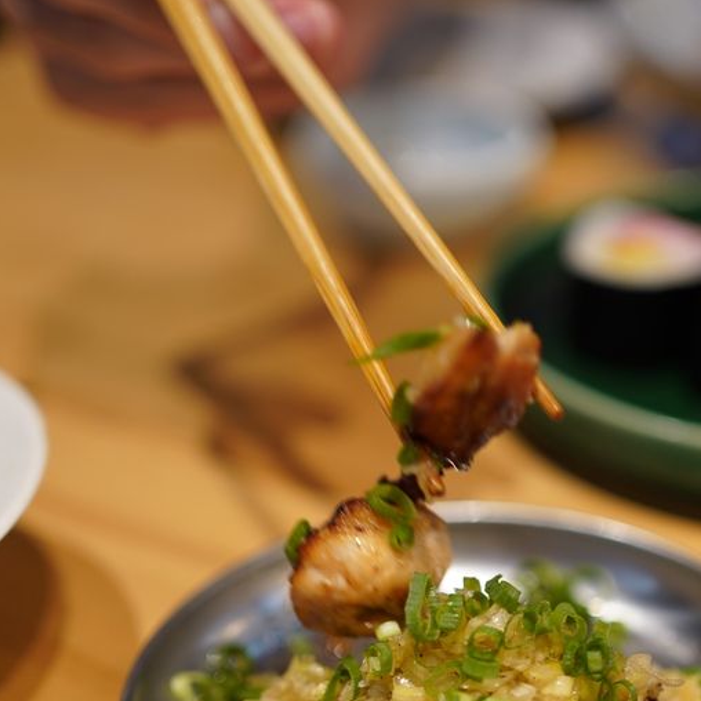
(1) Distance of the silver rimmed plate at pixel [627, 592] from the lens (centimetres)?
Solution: 45.2 centimetres
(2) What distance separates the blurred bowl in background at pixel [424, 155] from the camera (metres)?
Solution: 0.666 metres
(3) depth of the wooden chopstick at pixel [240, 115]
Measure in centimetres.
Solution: 43.6 centimetres
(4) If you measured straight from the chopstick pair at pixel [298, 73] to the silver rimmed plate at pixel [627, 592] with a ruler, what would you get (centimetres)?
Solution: 13.8 centimetres
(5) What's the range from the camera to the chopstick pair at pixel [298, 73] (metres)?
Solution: 0.436 metres
